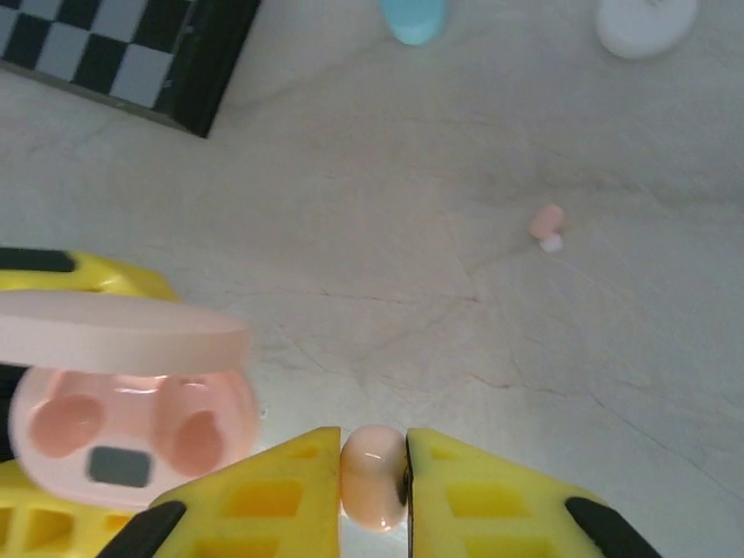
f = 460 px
Should the robot move its gripper left or right to get away from the pink case at (135,403)?
Right.
Compared with the pink case at (135,403), which side is the light blue case at (414,20) on in the image, left or right?
Right.
The pink case at (135,403) is fixed. To meet it, should the light blue case at (414,20) go farther from the camera or closer to the camera? Reply with one of those two words.
Closer.
To place the pink case at (135,403) at the light blue case at (414,20), would a person move it down or up in the picture?
Up.
